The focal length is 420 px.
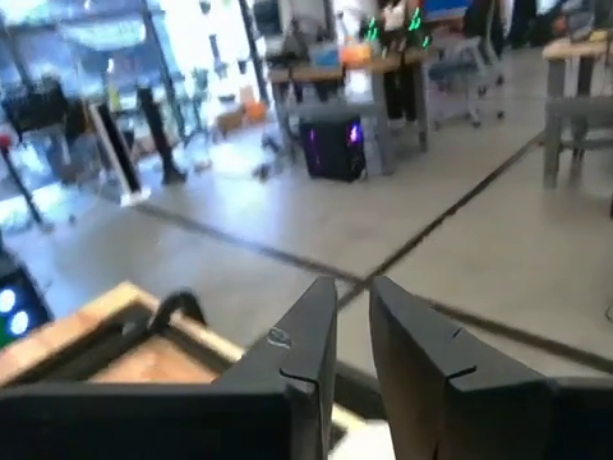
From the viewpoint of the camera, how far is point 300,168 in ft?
12.350

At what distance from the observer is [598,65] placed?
2.446 meters

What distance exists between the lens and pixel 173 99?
4.509 meters

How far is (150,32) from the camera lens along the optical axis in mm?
4292

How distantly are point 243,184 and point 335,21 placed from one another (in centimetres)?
161.8

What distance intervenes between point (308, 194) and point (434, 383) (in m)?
3.114

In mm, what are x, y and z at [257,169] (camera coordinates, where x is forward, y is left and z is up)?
(3963, 461, 576)

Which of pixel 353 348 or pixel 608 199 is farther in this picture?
pixel 608 199

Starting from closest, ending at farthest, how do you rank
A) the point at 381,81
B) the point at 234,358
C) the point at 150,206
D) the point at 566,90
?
the point at 234,358
the point at 566,90
the point at 381,81
the point at 150,206

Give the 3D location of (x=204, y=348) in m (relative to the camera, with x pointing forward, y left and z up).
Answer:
(0.504, 0.121, -0.142)

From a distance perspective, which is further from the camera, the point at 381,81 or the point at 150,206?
the point at 150,206

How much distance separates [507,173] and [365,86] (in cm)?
122.4

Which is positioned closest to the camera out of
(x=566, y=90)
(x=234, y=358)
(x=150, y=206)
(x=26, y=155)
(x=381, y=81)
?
(x=234, y=358)

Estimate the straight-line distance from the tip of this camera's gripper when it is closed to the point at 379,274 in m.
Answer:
1.999

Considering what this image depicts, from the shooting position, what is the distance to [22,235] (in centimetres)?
357.6

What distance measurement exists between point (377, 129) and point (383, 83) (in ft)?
1.081

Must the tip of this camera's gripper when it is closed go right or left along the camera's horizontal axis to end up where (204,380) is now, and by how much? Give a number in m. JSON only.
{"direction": "left", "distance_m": 0.127}

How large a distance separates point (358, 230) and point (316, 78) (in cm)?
146.4

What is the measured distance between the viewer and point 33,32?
3.776m

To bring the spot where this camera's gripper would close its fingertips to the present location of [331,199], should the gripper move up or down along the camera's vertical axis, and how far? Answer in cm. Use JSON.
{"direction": "up", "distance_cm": 23.5}

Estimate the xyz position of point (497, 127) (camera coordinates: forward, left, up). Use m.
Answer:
(3.757, -1.765, 0.950)

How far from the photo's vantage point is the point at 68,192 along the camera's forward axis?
4.441 metres

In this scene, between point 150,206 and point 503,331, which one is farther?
point 150,206

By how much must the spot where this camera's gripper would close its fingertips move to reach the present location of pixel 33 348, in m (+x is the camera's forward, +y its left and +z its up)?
(0.480, 0.394, -0.147)

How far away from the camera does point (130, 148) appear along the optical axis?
13.770ft

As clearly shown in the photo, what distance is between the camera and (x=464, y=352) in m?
0.066

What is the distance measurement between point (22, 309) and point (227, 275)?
3.104 ft
